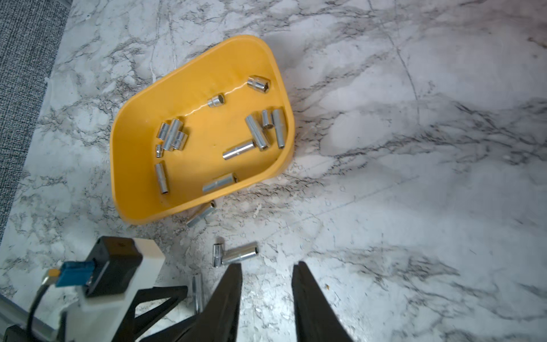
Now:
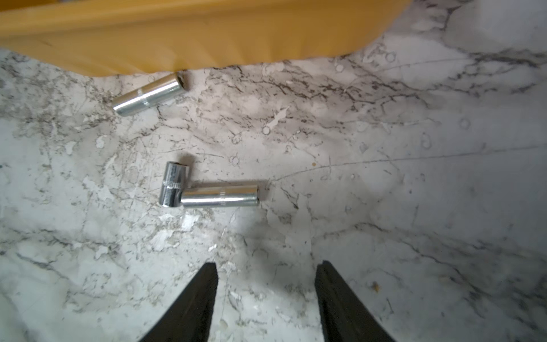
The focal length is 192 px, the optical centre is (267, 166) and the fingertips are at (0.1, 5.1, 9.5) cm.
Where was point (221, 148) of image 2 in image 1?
[236, 231]
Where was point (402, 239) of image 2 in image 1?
[332, 256]
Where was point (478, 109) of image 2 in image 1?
[346, 180]
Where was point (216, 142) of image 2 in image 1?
[233, 228]
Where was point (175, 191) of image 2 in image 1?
[219, 258]
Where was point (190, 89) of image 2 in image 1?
[217, 205]
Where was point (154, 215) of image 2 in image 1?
[211, 274]
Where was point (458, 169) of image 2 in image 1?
[347, 212]
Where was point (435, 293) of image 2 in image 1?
[358, 282]
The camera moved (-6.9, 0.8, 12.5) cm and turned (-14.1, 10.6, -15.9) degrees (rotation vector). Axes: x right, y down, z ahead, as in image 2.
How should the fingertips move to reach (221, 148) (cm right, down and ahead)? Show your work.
Match in image 1: (236, 231)
Lens distortion: small, but non-square pixels can throw off triangulation
Depth ≈ 12.6 cm
Right of the camera = (x - centre x) × depth / focal length = (221 - 267) × 12.6 / 192 = -3.0 cm
Down from the camera = (y - centre y) × depth / focal length = (148 - 166) × 12.6 / 192 = -1.2 cm
Offset = (right, down, depth) - fingertips = (-3.0, -1.2, 12.6) - (0.1, 5.1, 9.5) = (-3.1, -6.3, 3.1) cm
Between the fingers? no
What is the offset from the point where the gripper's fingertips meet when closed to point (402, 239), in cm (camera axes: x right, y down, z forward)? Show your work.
Match in image 1: (332, 256)
Lens distortion: small
Corrected for the turn = (332, 256) rotated by (14.1, -10.6, 15.9) degrees = (273, 210)
Disparity in x = 273 - 402 = -129 px
Pixels from centre = 273 - 267 = 6 px
Depth = (focal length × move right - pixels from centre × move ahead) / disparity = (192 × (-6.9) - 6 × 12.5) / (-129) = (-1324.8 - 75) / (-129) = -1399.8 / (-129) = 10.9 cm
Right of the camera ≈ 7.7 cm
Down from the camera ≈ 3.9 cm
Offset = (right, down, depth) - fingertips = (7.7, 3.9, 10.9) - (0.1, 5.1, 9.5) = (7.6, -1.2, 1.4) cm
Between the fingers? no
